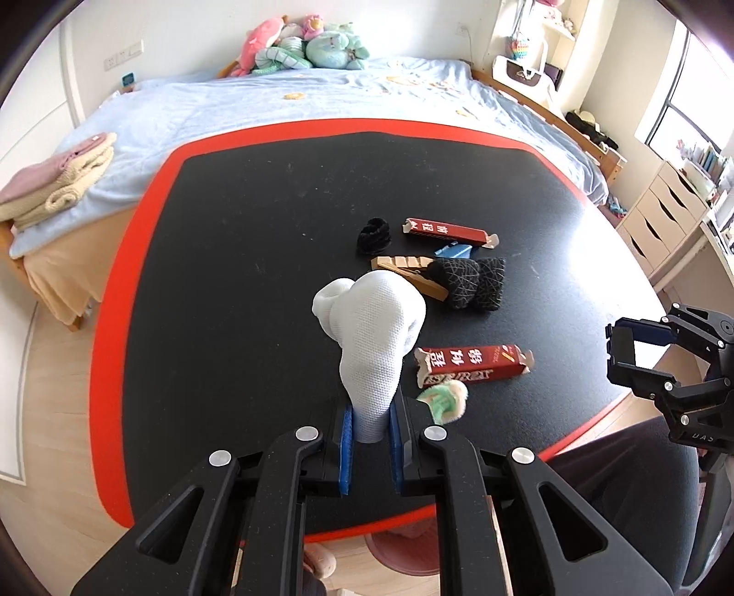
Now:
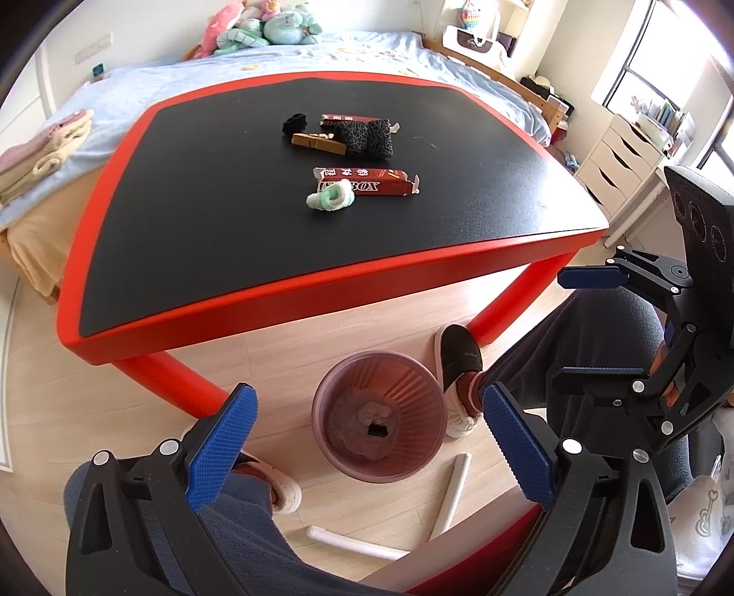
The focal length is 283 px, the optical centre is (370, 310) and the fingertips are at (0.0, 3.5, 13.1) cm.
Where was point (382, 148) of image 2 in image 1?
[492, 301]
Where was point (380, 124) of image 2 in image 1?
[494, 269]
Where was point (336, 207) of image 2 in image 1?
[448, 420]
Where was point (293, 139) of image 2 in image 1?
[374, 265]
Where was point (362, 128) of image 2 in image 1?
[473, 275]
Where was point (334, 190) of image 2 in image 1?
[448, 401]
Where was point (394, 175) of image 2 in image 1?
[509, 356]
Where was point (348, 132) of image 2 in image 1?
[457, 282]
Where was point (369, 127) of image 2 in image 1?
[482, 273]
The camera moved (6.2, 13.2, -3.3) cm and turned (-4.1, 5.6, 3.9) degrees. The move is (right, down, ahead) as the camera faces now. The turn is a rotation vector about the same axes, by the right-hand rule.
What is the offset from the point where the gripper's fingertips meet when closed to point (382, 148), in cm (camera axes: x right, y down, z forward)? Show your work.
In image 1: (492, 301)
Lens distortion: too large to triangulate
Estimated depth ≈ 24.8 cm
Right of the camera ≈ 1.2 cm
Down from the camera ≈ -16.1 cm
Offset = (right, down, depth) − fingertips = (1.2, -16.1, 24.8) − (0.0, 3.5, 13.1) = (1.2, -19.6, 11.7) cm
If I closed now, would that point be between the fingertips? no
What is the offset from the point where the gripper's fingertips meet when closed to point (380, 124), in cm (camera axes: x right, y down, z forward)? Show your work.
In image 1: (494, 269)
Lens distortion: too large to triangulate
Estimated depth ≈ 23.5 cm
Right of the camera ≈ 0.9 cm
Down from the camera ≈ -18.4 cm
Offset = (right, down, depth) − fingertips = (0.9, -18.4, 23.5) − (0.0, 3.5, 13.1) = (0.9, -21.9, 10.4) cm
If I closed now, would that point be between the fingertips? no
